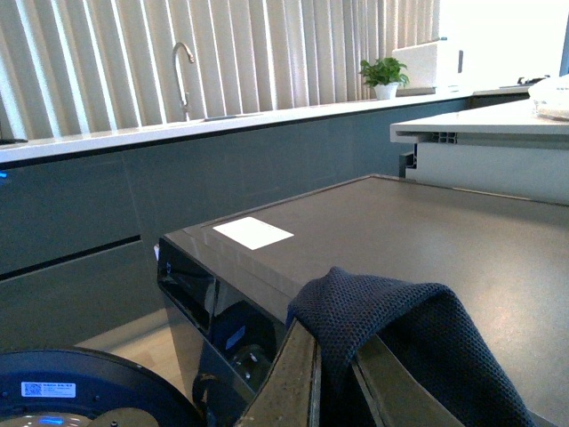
Can you tell me whether the spot at (405, 232) or the spot at (108, 149) is closer to the camera?
=> the spot at (405, 232)
What is the true 3D distance from the spot at (108, 149) to the spot at (405, 232)?
=> 1.29 metres
Depth estimate for the spot at (9, 133), please.
=> 1.46 metres
Quick one: the spot at (18, 132) or the spot at (461, 232), which is farther out from the camera?
=> the spot at (18, 132)
Does the camera see the spot at (350, 223) at a greater distance than the spot at (238, 111)? Reply YES or NO.
=> NO
Can you estimate how far the spot at (9, 133) is from the spot at (238, 111)?
=> 1.14 metres
how far apart the spot at (18, 132) and the spot at (461, 232)
=> 1.73 metres
